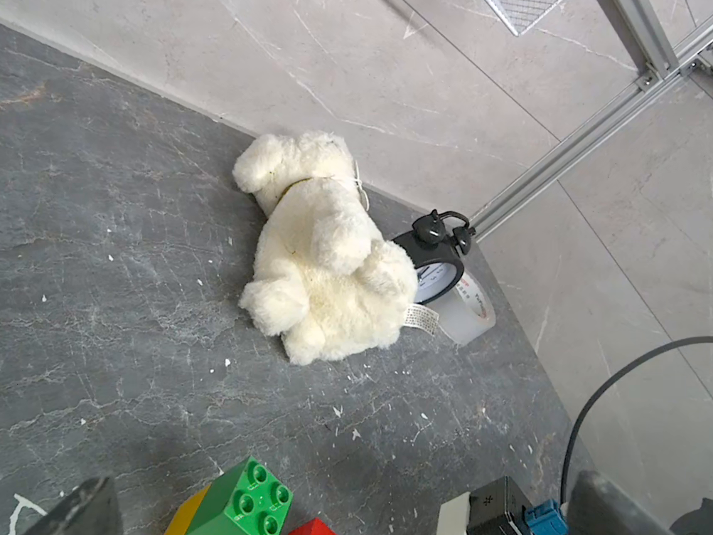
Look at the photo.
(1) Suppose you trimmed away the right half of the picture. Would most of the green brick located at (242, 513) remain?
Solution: Yes.
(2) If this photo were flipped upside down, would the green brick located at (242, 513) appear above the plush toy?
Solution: Yes.
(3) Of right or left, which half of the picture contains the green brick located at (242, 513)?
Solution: Left.
